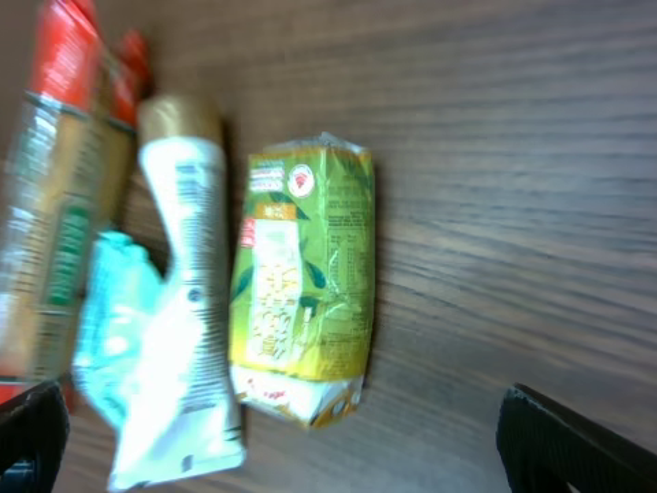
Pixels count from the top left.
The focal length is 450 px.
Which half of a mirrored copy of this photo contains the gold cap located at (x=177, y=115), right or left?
Right.
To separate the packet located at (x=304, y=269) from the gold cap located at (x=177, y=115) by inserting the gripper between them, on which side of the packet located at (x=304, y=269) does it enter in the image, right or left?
Left.
